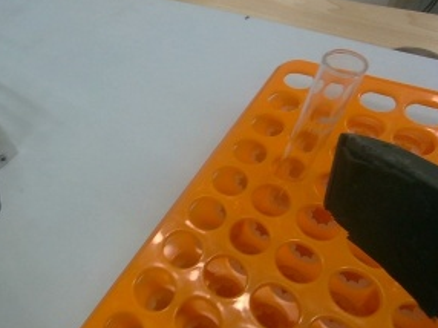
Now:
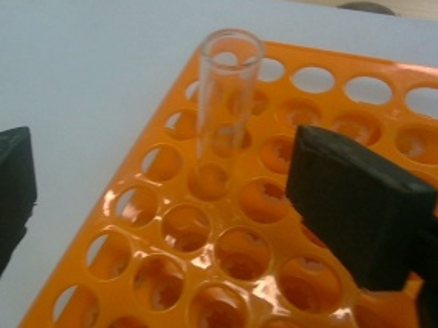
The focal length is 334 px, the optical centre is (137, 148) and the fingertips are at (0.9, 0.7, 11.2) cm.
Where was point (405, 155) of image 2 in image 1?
out of view
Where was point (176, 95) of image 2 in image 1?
[261, 103]
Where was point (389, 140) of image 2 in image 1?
out of view
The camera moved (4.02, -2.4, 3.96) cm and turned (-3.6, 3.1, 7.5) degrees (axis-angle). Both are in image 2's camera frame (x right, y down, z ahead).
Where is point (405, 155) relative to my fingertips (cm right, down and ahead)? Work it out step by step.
Match in image 1: out of view, so can't triangulate
Estimated depth ~ 12.6 cm
Right of the camera = (x - centre x) * depth / focal length = (405 - 137) * 12.6 / 334 = 10.1 cm
Down from the camera = (y - centre y) * depth / focal length = (155 - 148) * 12.6 / 334 = 0.3 cm
Offset = (right, down, depth) - fingertips = (10.1, 0.3, 12.6) - (0.9, 0.7, 11.2) = (9.2, -0.4, 1.4) cm
Is that point where the fingertips would close? no
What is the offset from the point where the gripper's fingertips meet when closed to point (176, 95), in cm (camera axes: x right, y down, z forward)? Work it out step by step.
Match in image 1: (261, 103)
Lens distortion: small
With the camera's turn undone = (261, 103) rotated by (3.6, -3.1, -7.5) degrees = (234, 68)
Parallax in x = 234 - 176 = 58 px
Pixels from centre = 234 - 137 = 97 px
Depth = (focal length * move right - pixels from centre * move ahead) / parallax = (334 * 4.02 - 97 * 3.96) / 58 = (1342.68 - 384.12) / 58 = 958.56 / 58 = 16.5 cm
Right of the camera = (x - centre x) * depth / focal length = (176 - 137) * 16.5 / 334 = 1.9 cm
Down from the camera = (y - centre y) * depth / focal length = (95 - 148) * 16.5 / 334 = -2.6 cm
Offset = (right, down, depth) - fingertips = (1.9, -2.6, 16.5) - (0.9, 0.7, 11.2) = (1.0, -3.3, 5.3) cm
Is that point where the fingertips would close? no
